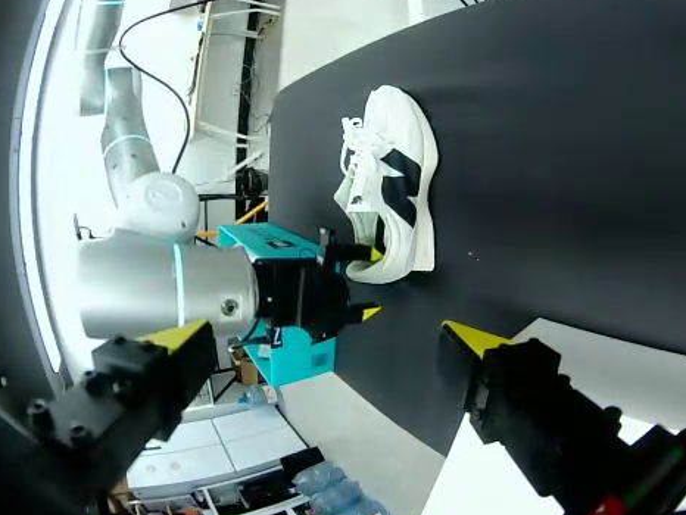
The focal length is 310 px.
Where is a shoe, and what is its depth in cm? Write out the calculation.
Pixel: (389, 162)
Opposite edges: (342, 183), (429, 186)
Size in pixels = √((429 − 342)² + (186 − 183)²) = 87 px
True size ≈ 12.2 cm
Distance = focal length × true size ÷ size in pixels = 310 × 12.2 ÷ 87 = 43.5 cm
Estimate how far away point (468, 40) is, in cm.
34.0
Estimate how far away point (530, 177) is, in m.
0.295
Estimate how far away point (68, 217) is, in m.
2.422
